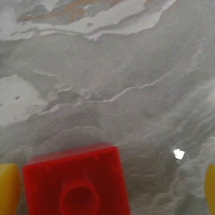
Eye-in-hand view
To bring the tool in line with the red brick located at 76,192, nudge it left.
